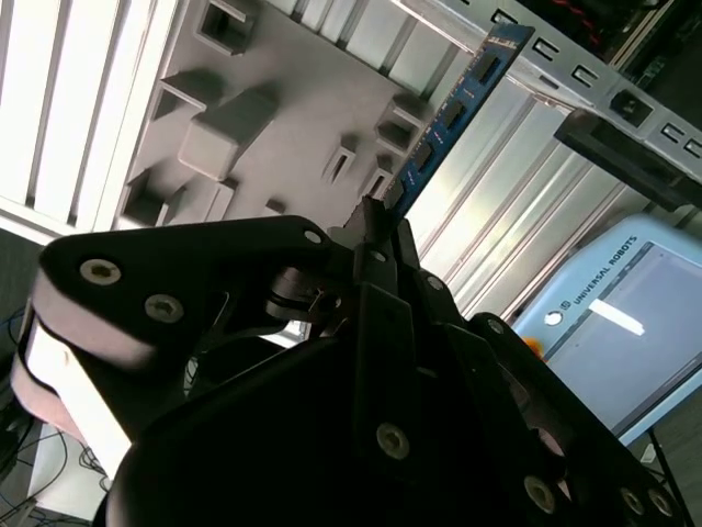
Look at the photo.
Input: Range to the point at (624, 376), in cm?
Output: Somewhere near 47.3 centimeters.
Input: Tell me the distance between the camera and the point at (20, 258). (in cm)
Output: That's 138.8 centimeters.
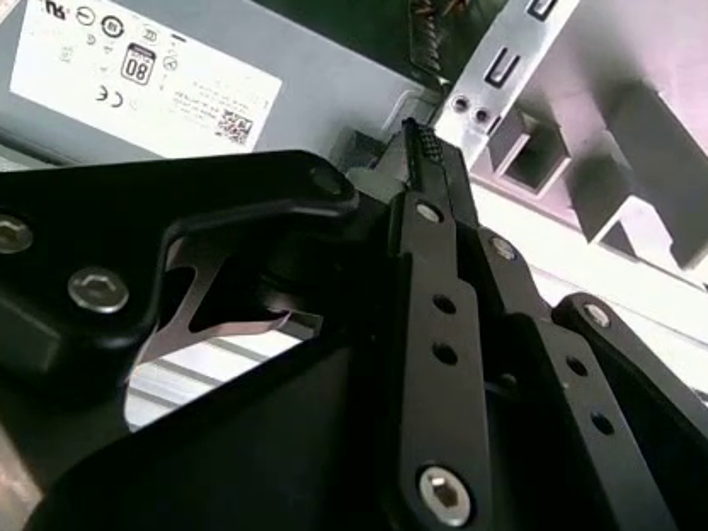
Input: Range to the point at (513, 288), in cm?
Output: Somewhere near 11.6 centimeters.
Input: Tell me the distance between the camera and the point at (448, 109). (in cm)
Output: That's 19.2 centimeters.
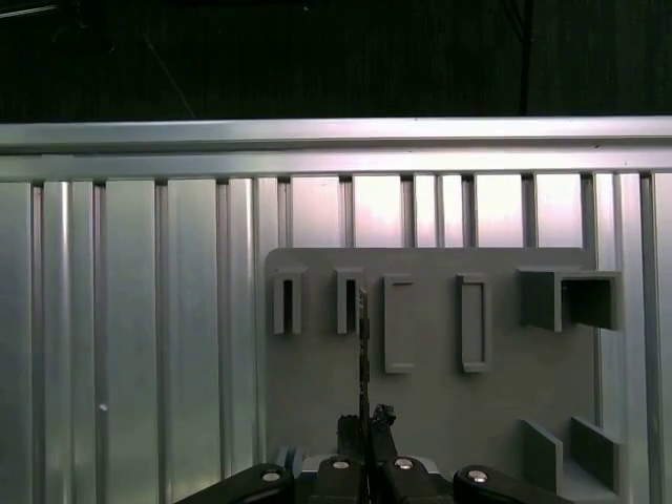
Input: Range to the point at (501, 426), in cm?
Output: Somewhere near 26.0 centimeters.
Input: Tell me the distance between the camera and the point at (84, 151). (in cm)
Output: That's 26.7 centimeters.
